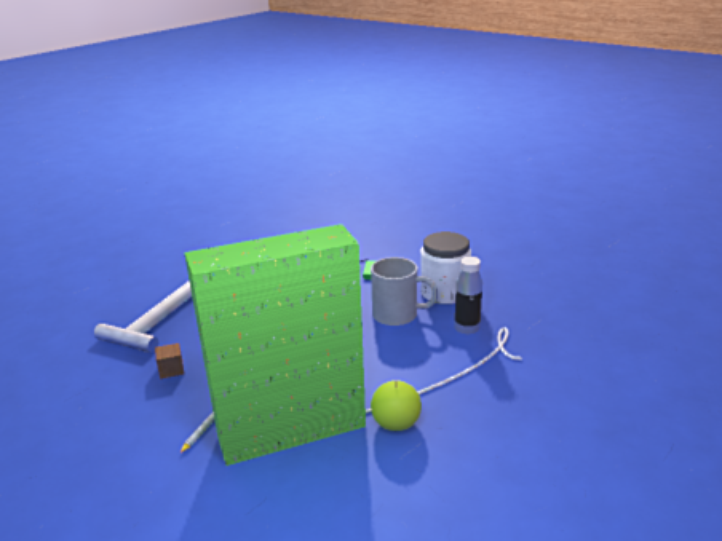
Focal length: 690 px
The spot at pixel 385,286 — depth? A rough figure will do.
1.14 m

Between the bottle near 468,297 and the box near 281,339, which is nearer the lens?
the box

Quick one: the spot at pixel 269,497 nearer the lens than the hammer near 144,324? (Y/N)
Y

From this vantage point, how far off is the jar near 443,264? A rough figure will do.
1.18 m

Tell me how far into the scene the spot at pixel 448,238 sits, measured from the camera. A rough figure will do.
1.22 m

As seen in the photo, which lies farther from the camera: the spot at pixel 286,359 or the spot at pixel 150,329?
the spot at pixel 150,329

